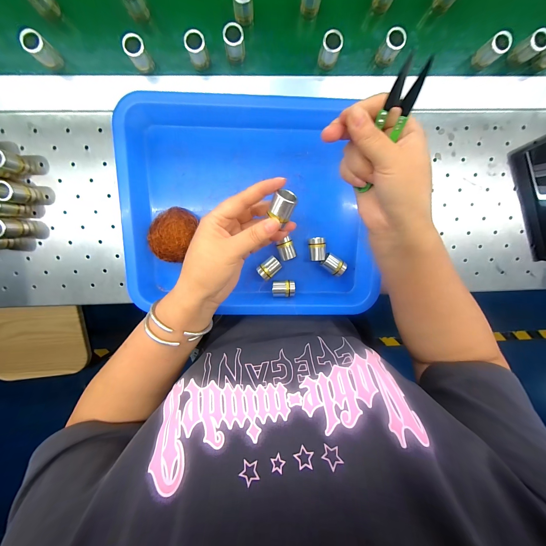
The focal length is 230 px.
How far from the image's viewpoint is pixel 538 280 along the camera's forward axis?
346 millimetres

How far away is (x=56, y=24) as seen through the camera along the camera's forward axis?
0.899ft

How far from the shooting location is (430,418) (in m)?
0.185

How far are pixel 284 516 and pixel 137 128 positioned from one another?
385 millimetres

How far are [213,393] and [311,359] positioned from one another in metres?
0.100

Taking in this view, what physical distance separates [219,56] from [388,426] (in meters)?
0.435

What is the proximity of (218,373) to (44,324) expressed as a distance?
0.694 metres

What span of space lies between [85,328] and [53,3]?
0.629 meters

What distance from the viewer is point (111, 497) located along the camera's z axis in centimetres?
16.4

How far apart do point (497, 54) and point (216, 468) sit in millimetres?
523

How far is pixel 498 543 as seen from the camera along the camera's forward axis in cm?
12.9

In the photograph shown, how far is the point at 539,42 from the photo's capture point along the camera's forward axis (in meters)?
0.279

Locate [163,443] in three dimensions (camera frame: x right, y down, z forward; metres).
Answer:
(-0.087, 0.135, 0.184)

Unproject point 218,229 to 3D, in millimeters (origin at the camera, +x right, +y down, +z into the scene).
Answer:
(-51, -40, 217)

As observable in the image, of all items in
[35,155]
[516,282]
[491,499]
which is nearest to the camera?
[491,499]

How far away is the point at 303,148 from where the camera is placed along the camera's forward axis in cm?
29.6

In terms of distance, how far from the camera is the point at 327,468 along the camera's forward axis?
0.545 ft

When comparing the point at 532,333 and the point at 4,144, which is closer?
the point at 4,144

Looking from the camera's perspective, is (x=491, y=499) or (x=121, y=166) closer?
(x=491, y=499)

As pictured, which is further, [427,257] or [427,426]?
[427,257]

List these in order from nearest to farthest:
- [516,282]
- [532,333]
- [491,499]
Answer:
[491,499], [516,282], [532,333]

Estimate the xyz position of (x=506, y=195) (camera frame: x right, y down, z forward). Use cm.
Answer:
(32.9, -10.9, 32.6)

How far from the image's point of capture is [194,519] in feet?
0.478
